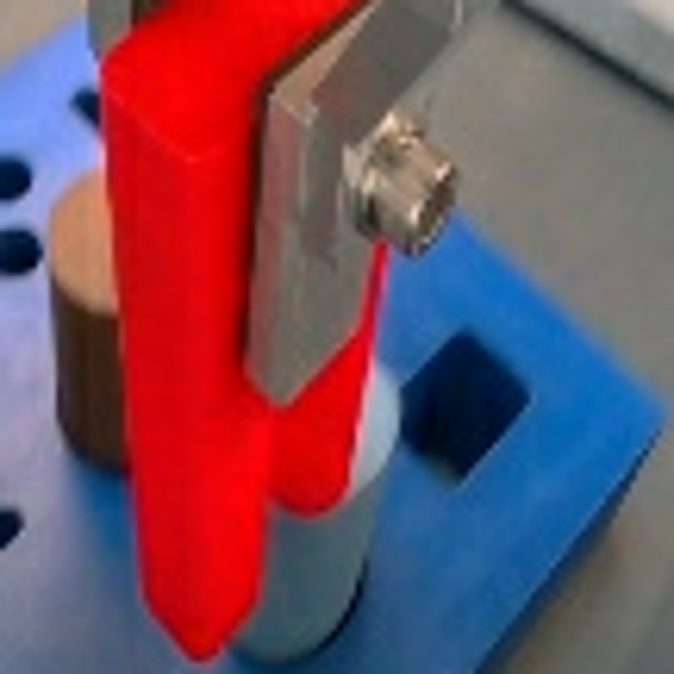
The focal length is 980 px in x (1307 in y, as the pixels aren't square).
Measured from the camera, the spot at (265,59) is 13.0 cm away.
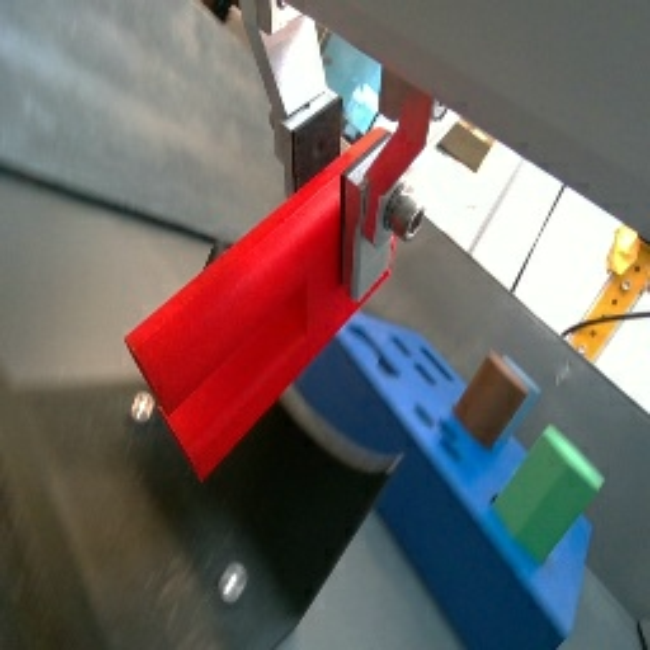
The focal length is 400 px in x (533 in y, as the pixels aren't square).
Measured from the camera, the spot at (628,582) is 43.6 cm away.
